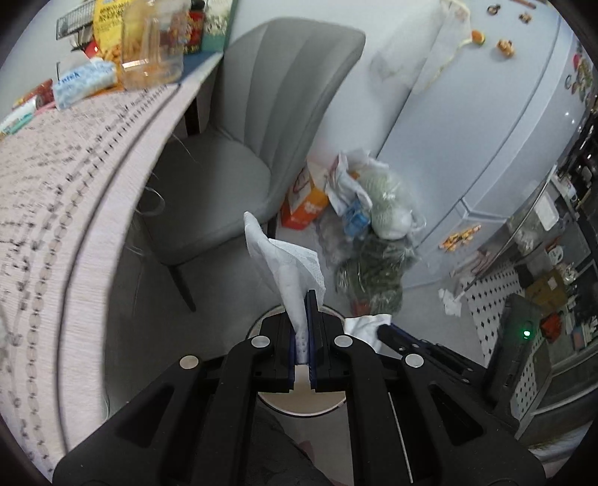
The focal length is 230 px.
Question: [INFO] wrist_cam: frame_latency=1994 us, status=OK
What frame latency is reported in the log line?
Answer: The reported frame latency is 1994 us.

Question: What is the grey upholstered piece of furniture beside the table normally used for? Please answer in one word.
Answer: Sitting

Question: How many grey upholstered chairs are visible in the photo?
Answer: There is one grey upholstered chair visible.

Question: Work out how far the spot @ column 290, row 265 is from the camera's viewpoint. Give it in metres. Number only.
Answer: 0.119

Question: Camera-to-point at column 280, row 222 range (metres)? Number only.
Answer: 1.114

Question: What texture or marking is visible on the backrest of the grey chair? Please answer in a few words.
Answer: Lengthwise seams forming padded channels

